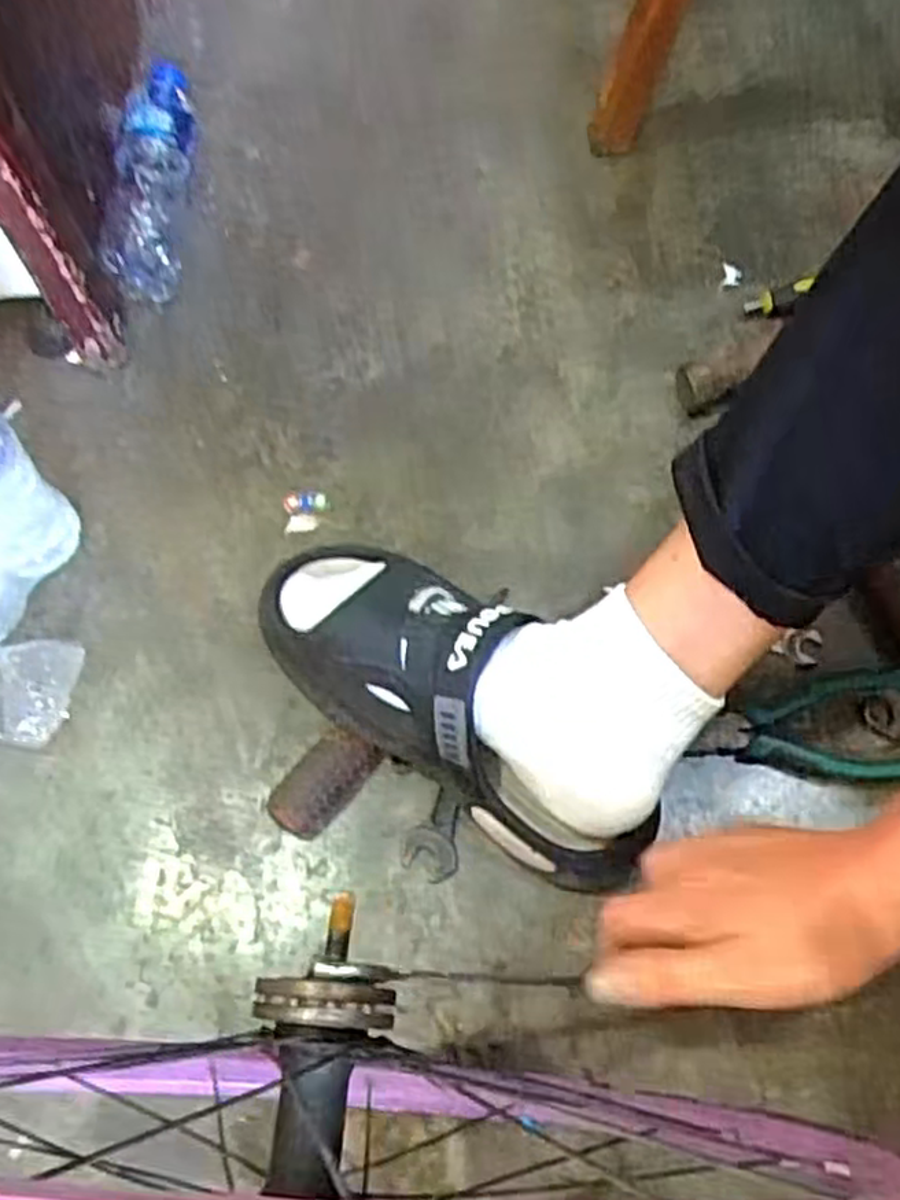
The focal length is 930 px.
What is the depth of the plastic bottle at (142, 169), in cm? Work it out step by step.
Endpoints: (163, 62), (134, 302)
True size ≈ 19.6 cm
Size in pixels = √((163 − 134)² + (302 − 62)²) = 242 px
Depth = focal length × true size / size in pixels = 930 × 19.6 / 242 = 75.3 cm
